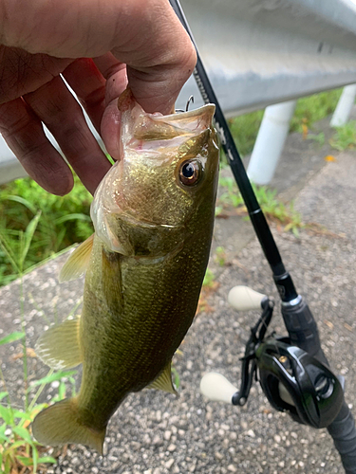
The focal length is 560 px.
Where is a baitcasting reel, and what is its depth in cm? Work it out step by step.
Position in the image: (278, 372)
Edge pixels: (229, 301), (333, 419)
Size in pixels = √((333 - 229)² + (419 - 301)²) = 157 px
True size ≈ 11.1 cm
Distance = focal length · true size / size in pixels = 560 · 11.1 / 157 = 39.6 cm
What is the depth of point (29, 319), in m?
0.543
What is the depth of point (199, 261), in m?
0.338
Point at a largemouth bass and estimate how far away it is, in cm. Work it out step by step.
Position in the image: (135, 269)
Edge pixels: (81, 443), (186, 113)
Size in pixels = √((186 - 81)² + (443 - 113)²) = 346 px
True size ≈ 20.7 cm
Distance = focal length · true size / size in pixels = 560 · 20.7 / 346 = 33.5 cm
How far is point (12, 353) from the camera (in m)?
0.510
